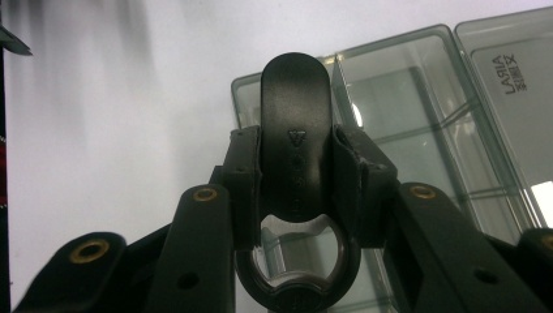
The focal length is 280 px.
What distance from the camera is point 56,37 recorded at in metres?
0.25

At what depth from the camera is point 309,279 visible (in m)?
0.09

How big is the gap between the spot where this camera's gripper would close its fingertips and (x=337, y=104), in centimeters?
10.2

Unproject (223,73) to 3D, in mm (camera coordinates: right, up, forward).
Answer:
(-41, 64, 220)

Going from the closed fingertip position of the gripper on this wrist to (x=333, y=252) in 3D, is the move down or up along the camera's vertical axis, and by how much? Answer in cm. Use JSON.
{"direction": "down", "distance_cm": 5.4}

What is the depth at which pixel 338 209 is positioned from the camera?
0.09 m

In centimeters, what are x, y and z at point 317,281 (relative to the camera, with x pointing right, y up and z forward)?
(1.4, -4.1, 9.4)

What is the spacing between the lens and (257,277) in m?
0.09

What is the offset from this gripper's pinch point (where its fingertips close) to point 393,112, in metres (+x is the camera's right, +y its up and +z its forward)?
(0.072, 0.037, 0.083)

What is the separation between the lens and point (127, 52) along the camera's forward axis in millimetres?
236

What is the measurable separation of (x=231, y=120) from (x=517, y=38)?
19.5cm

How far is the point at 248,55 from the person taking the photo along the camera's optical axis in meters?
0.22

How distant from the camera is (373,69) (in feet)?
0.67

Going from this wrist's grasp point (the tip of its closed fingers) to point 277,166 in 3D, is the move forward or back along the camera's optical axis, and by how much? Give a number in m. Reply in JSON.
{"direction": "back", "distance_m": 0.020}

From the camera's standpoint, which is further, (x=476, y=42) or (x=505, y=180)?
(x=476, y=42)

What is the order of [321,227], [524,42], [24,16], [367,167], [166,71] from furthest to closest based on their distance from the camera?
[24,16]
[166,71]
[524,42]
[321,227]
[367,167]

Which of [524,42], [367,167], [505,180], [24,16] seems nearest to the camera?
[367,167]

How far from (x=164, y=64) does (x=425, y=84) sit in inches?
7.80

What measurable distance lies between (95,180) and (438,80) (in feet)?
0.86

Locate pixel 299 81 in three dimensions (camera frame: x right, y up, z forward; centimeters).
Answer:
(0.8, 2.6, 9.7)

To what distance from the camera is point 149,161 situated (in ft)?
0.70

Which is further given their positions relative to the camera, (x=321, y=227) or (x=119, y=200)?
(x=119, y=200)

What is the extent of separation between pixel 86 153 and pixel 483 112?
0.907 ft

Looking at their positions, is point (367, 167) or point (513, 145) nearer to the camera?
point (367, 167)

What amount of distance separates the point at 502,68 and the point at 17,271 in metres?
0.36

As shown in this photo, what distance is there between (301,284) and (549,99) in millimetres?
188

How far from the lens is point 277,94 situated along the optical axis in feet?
0.32
